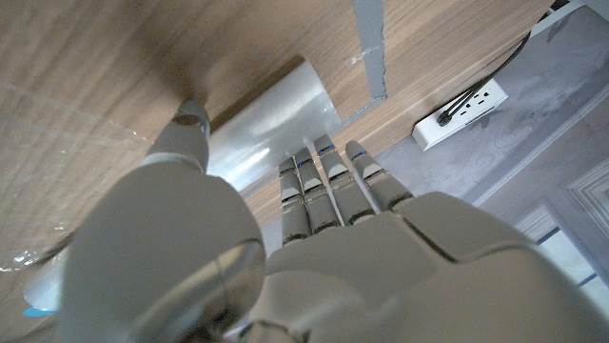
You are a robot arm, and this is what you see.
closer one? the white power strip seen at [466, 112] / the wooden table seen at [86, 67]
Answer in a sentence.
Of the white power strip seen at [466, 112] and the wooden table seen at [86, 67], the shallower in depth is the wooden table.
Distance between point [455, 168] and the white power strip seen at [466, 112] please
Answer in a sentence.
Taking depth into account, point [455, 168] and the white power strip seen at [466, 112] are 11.3 cm apart.
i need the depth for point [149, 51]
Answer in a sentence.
Point [149, 51] lies at roughly 9.5 cm from the camera.
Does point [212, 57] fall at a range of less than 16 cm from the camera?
Yes
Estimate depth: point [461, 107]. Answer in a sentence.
The z-distance from the camera to point [461, 107] is 33.9 cm.
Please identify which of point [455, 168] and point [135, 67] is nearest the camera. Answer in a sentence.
Between point [135, 67] and point [455, 168], the nearer to the camera turns out to be point [135, 67].
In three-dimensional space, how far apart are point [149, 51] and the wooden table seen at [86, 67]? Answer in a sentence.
The real-world distance between point [149, 51] and the wooden table seen at [86, 67] is approximately 2.5 cm.
